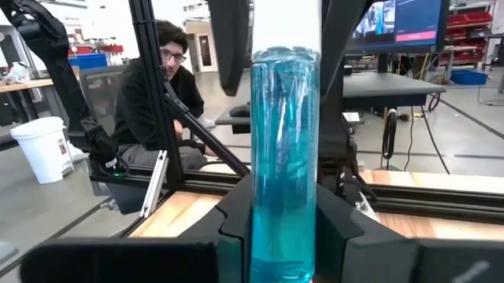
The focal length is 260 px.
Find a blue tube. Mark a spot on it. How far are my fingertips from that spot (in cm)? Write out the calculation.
Where the fingertips would meet: at (276, 185), depth ≈ 10.9 cm
Blue tube: at (286, 77), depth ≈ 7.5 cm
Ahead = object depth - fingertip depth = 7.5 - 10.9 = -3.4 cm
Right of the fingertips ≈ 0.0 cm
Down from the fingertips ≈ -3.8 cm
Straight-line distance = √(ahead² + right² + down²) = √((-3.4)² + 0.0² + (-3.8)²) = 5.1 cm
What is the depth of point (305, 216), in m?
0.07
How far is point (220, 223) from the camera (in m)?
0.07
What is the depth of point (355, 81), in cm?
106.1
